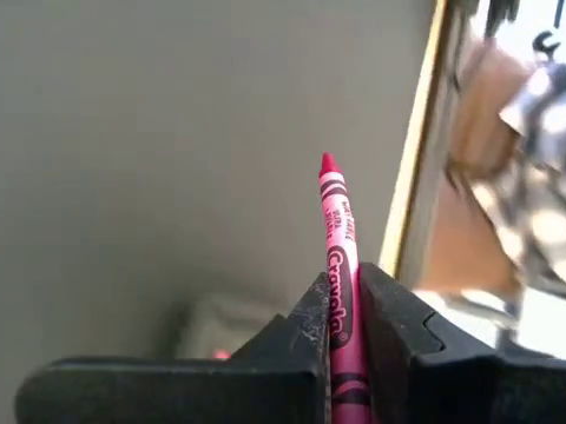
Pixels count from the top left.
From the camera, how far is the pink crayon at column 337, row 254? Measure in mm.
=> Roughly 114 mm.
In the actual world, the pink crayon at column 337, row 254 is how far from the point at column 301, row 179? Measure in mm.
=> I get 116 mm.
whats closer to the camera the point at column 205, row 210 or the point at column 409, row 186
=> That would be the point at column 205, row 210.
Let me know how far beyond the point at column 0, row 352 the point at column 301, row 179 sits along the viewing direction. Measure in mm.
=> Looks like 69 mm.
